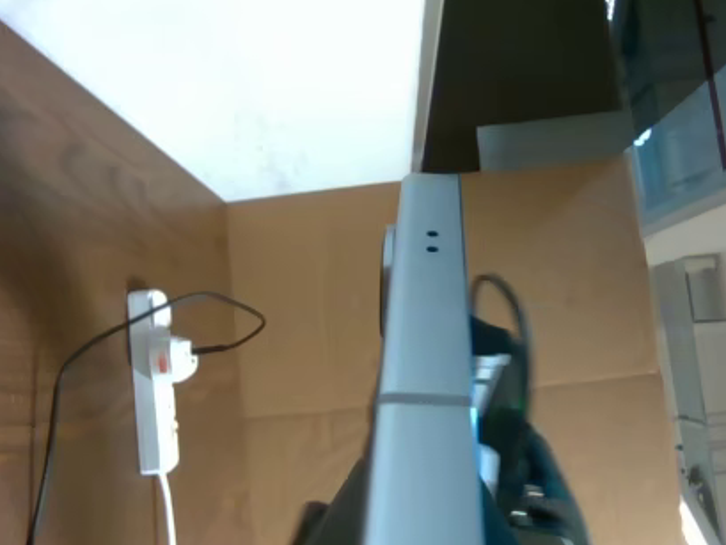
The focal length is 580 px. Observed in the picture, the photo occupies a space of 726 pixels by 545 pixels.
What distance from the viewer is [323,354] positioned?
3.593 feet

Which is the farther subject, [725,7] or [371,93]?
[725,7]

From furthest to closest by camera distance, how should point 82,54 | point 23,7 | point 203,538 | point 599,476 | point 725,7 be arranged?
1. point 725,7
2. point 599,476
3. point 203,538
4. point 82,54
5. point 23,7

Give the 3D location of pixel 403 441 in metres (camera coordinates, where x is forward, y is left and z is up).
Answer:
(0.074, -0.005, -0.022)

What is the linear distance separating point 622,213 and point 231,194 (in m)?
0.732

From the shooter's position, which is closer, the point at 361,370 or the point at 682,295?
the point at 361,370

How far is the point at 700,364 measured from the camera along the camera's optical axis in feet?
10.344

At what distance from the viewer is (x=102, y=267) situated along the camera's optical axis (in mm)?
623

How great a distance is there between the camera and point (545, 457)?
34.3 centimetres

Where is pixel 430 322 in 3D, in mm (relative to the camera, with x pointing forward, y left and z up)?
(92, -11, -8)

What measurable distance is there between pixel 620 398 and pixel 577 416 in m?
0.085

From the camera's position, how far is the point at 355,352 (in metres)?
1.089

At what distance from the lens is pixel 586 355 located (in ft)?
3.370

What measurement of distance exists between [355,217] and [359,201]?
32 millimetres

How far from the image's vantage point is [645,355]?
101.7cm

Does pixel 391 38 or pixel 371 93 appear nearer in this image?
pixel 391 38

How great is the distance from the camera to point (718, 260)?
3.224 m

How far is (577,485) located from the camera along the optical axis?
1004 mm

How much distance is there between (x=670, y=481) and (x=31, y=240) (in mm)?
1048

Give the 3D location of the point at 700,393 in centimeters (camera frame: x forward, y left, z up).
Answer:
(315.4, -195.2, -69.8)

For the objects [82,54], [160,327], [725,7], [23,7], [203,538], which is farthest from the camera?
[725,7]

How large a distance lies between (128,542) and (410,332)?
0.636 m

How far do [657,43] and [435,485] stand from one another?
3.673 metres
